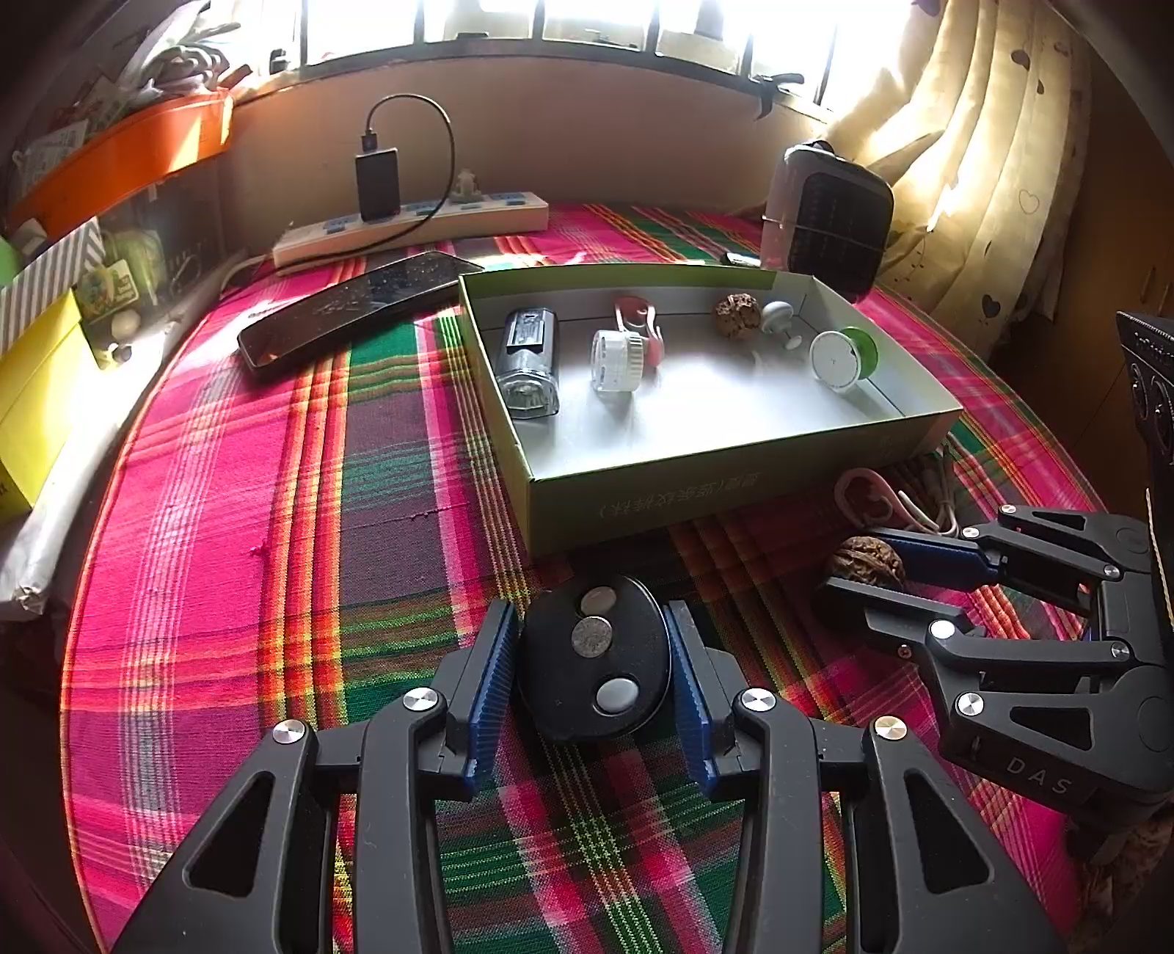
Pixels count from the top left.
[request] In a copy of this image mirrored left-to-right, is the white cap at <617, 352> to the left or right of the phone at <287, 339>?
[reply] left
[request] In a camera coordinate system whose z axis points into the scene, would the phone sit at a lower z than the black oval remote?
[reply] no
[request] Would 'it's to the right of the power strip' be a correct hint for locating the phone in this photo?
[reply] no
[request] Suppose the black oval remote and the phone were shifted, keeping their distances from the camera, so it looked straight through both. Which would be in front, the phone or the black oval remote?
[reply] the black oval remote
